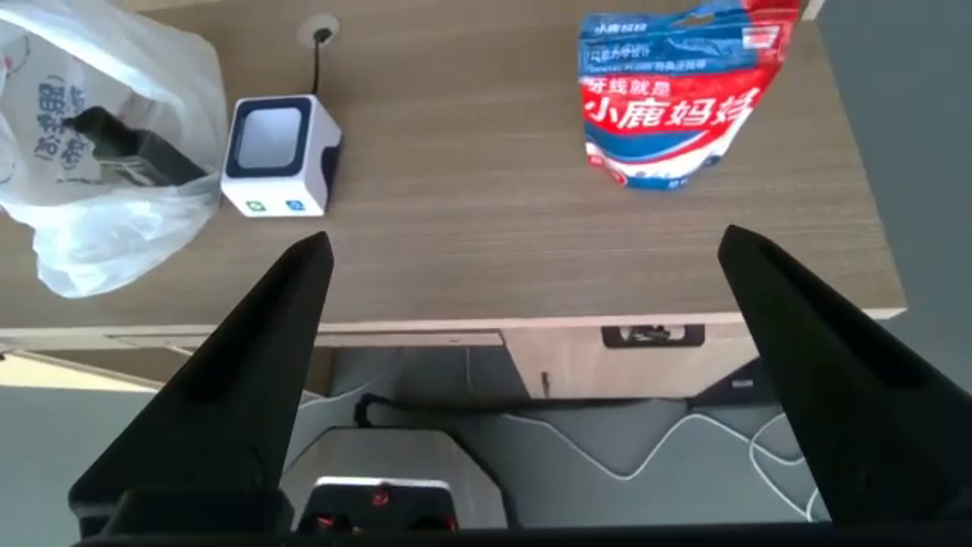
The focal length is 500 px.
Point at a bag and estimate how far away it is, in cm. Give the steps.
Location: (679, 69)
Edges: (584, 105), (766, 87)
Apparent span = sqrt((766 - 584)**2 + (105 - 87)**2) = 183 px
Physical span ~ 14.0 cm
Depth = focal length * physical span / apparent span = 500 * 14.0 / 183 = 38.3 cm
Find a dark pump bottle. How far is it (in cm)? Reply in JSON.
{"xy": [137, 154], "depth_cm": 47.2}
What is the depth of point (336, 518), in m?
0.916
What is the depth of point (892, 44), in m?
1.425
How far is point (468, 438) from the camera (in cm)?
112.3
